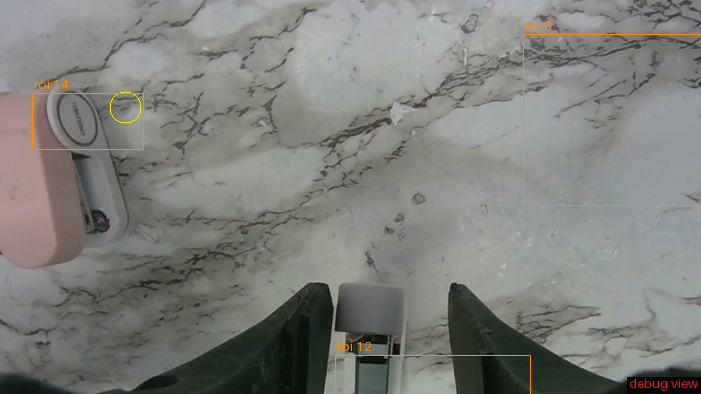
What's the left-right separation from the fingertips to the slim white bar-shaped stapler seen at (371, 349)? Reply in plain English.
0.9cm left to line up with the slim white bar-shaped stapler seen at (371, 349).
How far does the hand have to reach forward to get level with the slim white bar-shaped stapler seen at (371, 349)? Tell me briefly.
1.1cm.
